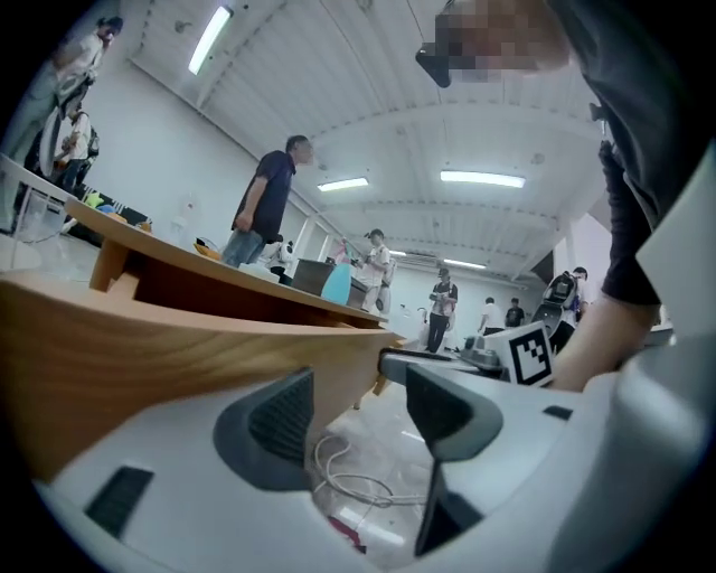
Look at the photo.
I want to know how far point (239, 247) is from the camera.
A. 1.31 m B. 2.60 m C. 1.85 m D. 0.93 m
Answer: D
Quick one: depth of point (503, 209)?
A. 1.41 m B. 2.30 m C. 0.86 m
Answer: B
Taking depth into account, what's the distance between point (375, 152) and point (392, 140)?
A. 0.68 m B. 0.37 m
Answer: B
